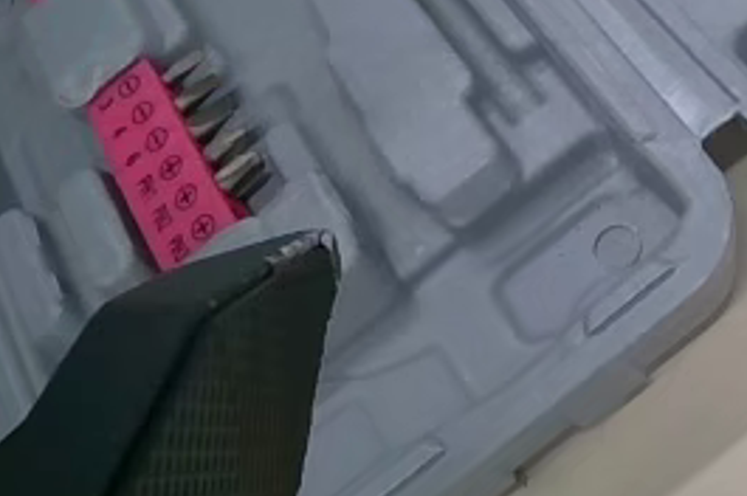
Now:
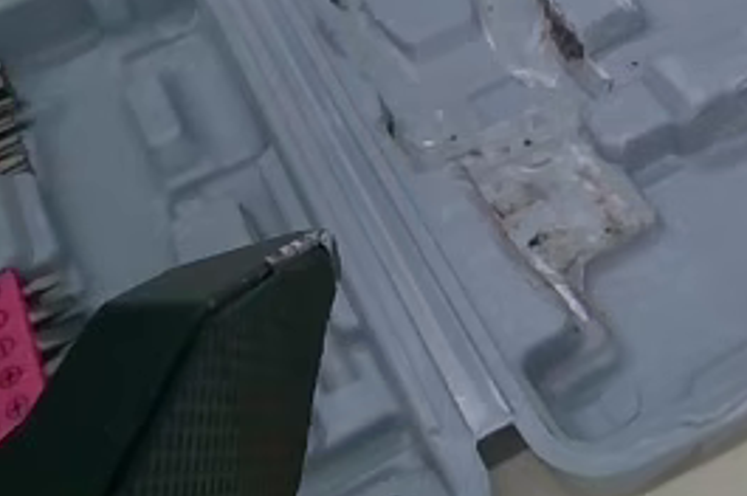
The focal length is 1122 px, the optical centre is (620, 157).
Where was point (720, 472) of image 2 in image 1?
out of view
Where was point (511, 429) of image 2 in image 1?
[739, 120]
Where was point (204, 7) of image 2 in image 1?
out of view
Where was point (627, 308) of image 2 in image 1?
out of view
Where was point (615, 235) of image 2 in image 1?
out of view
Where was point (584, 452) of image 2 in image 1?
out of view
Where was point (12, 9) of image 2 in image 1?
out of view
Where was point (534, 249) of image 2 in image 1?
out of view
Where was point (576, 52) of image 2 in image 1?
out of view
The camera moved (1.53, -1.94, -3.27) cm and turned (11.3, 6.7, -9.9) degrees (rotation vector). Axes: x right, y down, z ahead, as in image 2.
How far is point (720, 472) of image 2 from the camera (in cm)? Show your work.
Same point in image 1: out of view, so can't triangulate
Depth ≈ 20.8 cm
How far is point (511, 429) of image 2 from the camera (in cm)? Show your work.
Same point in image 1: (739, 120)
Lens distortion: small
Without the rotation = (739, 120) rotated by (-11.3, -6.7, 9.9) degrees = (594, 352)
Parallax in x = 594 - 511 = 83 px
Pixels from centre = 594 - 620 = -26 px
Depth = (focal length × move right - pixels from centre × move ahead) / parallax = (1122 × 1.53 - (-26) × (-3.27)) / 83 = (1716.66 - 85.02) / 83 = 1631.64 / 83 = 19.7 cm
